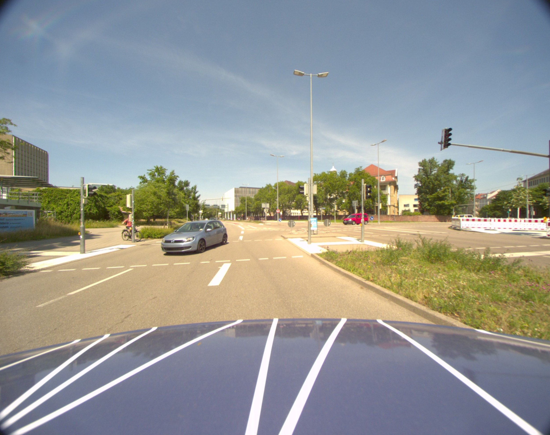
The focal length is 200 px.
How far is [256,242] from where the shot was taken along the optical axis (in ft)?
42.7

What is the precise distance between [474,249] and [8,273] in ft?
56.5

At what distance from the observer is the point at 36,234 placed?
45.3ft

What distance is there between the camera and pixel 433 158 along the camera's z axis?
2781 inches

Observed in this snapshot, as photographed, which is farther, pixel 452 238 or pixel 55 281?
pixel 452 238

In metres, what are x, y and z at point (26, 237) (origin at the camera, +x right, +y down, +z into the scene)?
(-15.98, 1.26, 13.08)

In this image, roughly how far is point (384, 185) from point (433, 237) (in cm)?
7347

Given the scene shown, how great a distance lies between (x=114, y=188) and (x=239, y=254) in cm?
9204

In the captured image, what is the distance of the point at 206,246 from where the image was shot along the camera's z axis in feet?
30.9

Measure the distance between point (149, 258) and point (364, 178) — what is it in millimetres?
70846

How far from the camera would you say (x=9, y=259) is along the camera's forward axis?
6.13 metres

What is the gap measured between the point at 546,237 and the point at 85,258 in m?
25.1

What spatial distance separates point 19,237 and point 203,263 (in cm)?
1406

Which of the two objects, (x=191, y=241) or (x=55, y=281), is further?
(x=191, y=241)

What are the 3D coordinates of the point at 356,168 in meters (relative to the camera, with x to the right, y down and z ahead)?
(28.31, -16.99, 69.88)

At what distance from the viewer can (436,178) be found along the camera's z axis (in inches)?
2680

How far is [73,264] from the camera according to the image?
315 inches

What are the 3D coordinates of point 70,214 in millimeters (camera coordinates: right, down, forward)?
(-32059, -432, 31862)

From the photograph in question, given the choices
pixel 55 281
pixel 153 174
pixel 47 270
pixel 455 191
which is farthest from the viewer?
pixel 455 191

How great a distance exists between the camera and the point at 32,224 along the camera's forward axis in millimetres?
15380

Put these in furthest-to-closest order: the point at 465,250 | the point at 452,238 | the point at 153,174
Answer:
the point at 153,174
the point at 452,238
the point at 465,250

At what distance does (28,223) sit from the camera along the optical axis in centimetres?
1514
